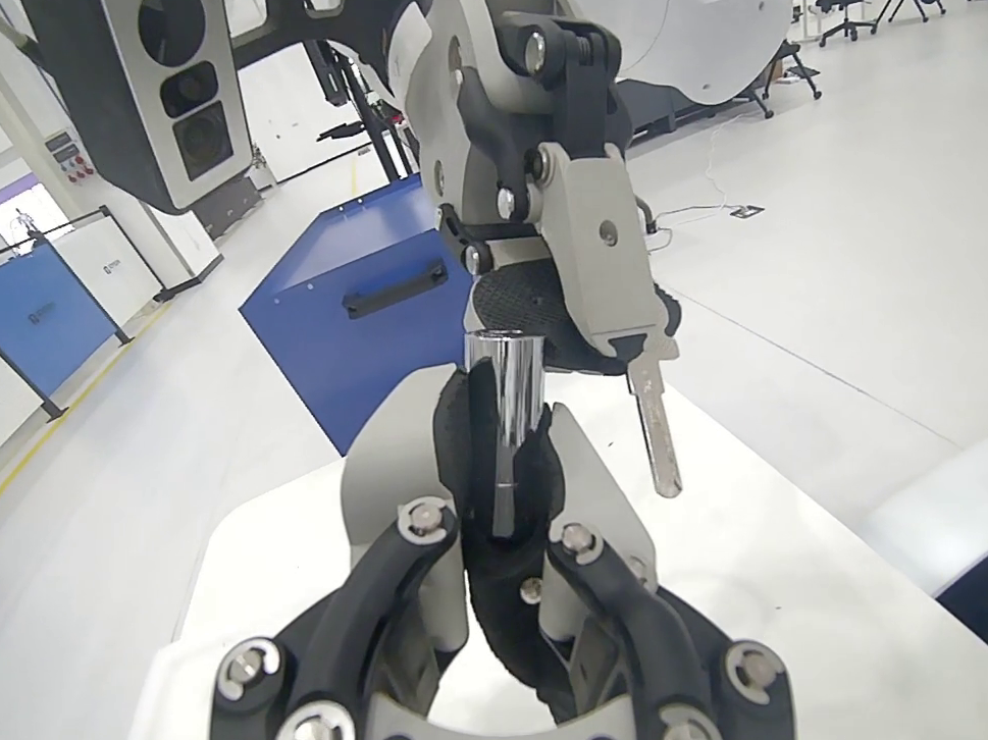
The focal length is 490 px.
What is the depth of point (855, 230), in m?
1.956
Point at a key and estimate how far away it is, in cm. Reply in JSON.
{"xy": [661, 442], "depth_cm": 12.3}
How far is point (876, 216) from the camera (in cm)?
199.2
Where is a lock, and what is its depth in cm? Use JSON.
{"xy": [507, 402], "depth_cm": 11.2}
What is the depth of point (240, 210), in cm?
695.1
